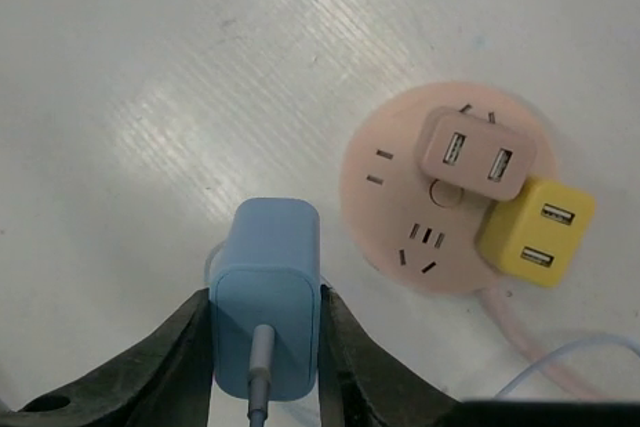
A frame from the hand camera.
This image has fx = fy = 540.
- the light blue plug camera depth: 0.130m
- width of the yellow adapter at (540, 228) in scene: 0.038m
- distance from the yellow adapter at (540, 228) to the pink adapter at (471, 154): 0.040m
- distance between the round pink socket hub at (406, 202) and the light blue plug at (268, 268): 0.145m
- farther one between the pink adapter at (471, 154) and the round pink socket hub: the round pink socket hub
